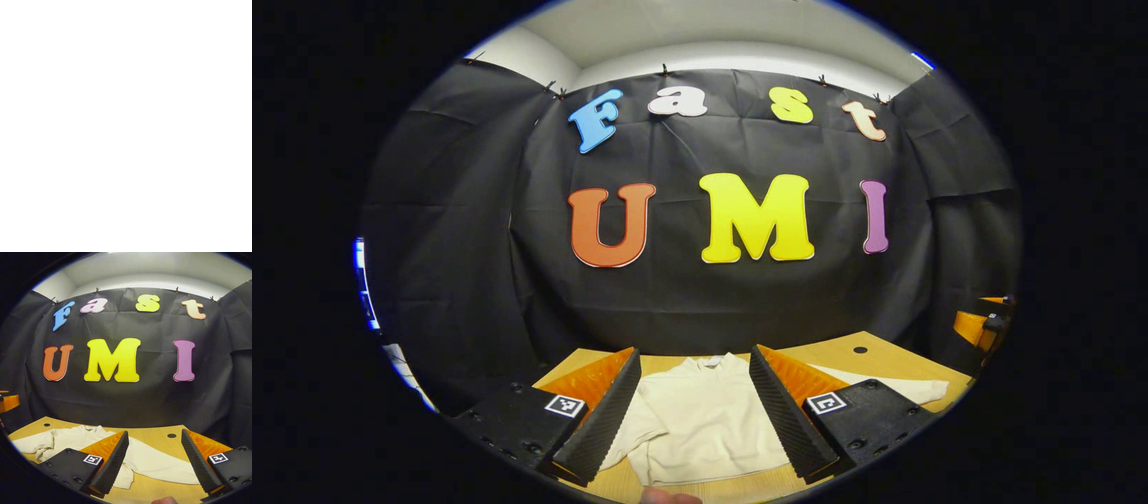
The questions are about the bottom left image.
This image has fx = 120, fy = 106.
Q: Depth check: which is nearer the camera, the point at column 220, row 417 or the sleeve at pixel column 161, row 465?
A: the sleeve at pixel column 161, row 465
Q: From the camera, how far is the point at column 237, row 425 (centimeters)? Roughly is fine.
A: approx. 41 cm
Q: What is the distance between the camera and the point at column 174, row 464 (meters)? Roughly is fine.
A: approx. 0.28 m
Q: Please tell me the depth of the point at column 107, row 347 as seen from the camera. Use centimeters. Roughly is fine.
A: approx. 70 cm
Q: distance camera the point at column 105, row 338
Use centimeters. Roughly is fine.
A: approx. 71 cm
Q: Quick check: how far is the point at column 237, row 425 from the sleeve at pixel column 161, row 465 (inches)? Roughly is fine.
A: approx. 25 in
